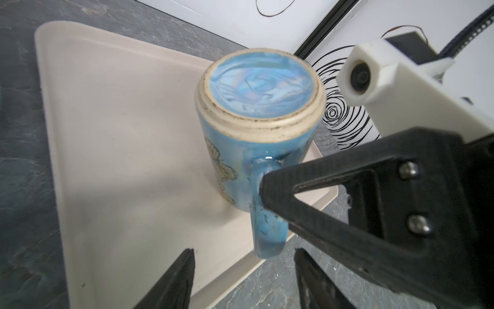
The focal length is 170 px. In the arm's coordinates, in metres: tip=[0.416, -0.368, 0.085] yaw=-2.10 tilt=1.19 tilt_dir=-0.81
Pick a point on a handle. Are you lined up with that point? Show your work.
Handle: pixel (264, 227)
Where the gripper would land, going straight down: (191, 271)
Offset right in the image ~ 0.000 m
Offset up in the image ~ 0.010 m
Image right, in the arm's axes = (cos(yaw), sin(yaw)) = (cos(-2.10), sin(-2.10)) = (-0.505, -0.863)
Image up, in the arm's axes = (-sin(yaw), cos(yaw)) = (0.863, -0.505)
Move = offset right * image right + offset up * image up = 0.000 * (-0.505, -0.863) + 0.010 * (0.863, -0.505) = (0.009, -0.005) m
Goal = tip + move = (0.416, -0.368) + (0.009, -0.005) = (0.425, -0.373) m
Distance to move = sqrt(0.009**2 + (-0.005)**2) = 0.010 m
Lined up (within 0.02 m)? 0.010 < 0.02, so yes
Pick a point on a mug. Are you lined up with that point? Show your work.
Mug: pixel (256, 134)
Where the gripper would land, going straight down: (191, 271)
Offset right in the image ~ -0.019 m (measured parallel to the ground, though from here the point appears right of the landing spot)
Offset up in the image ~ 0.046 m
Image right, in the arm's axes = (cos(yaw), sin(yaw)) = (cos(-2.10), sin(-2.10)) = (-0.505, -0.863)
Image up, in the arm's axes = (-sin(yaw), cos(yaw)) = (0.863, -0.505)
Move = offset right * image right + offset up * image up = -0.019 * (-0.505, -0.863) + 0.046 * (0.863, -0.505) = (0.049, -0.007) m
Goal = tip + move = (0.416, -0.368) + (0.049, -0.007) = (0.465, -0.375) m
Distance to move = sqrt(0.049**2 + (-0.007)**2) = 0.049 m
Lined up (within 0.02 m)? 0.049 >= 0.02, so no
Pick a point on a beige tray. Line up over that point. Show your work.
Beige tray: pixel (107, 107)
Where the gripper would land, going straight down: (191, 271)
Offset right in the image ~ -0.105 m
Offset up in the image ~ 0.117 m
Image right, in the arm's axes = (cos(yaw), sin(yaw)) = (cos(-2.10), sin(-2.10)) = (-0.505, -0.863)
Image up, in the arm's axes = (-sin(yaw), cos(yaw)) = (0.863, -0.505)
Move = offset right * image right + offset up * image up = -0.105 * (-0.505, -0.863) + 0.117 * (0.863, -0.505) = (0.154, 0.032) m
Goal = tip + move = (0.416, -0.368) + (0.154, 0.032) = (0.570, -0.336) m
Distance to move = sqrt(0.154**2 + 0.032**2) = 0.157 m
Lined up to begin with (within 0.02 m)? 0.157 >= 0.02, so no
